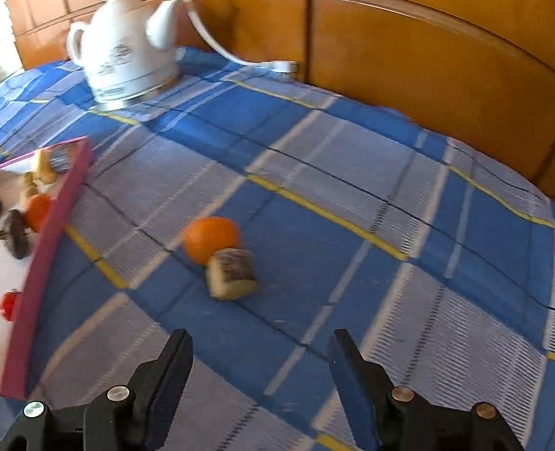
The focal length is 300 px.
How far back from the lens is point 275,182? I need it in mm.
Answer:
289 mm
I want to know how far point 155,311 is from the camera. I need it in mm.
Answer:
205 mm
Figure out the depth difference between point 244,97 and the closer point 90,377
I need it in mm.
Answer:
229 mm
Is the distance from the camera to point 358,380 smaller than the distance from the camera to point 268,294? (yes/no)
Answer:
yes
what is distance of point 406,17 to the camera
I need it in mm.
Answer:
294 mm
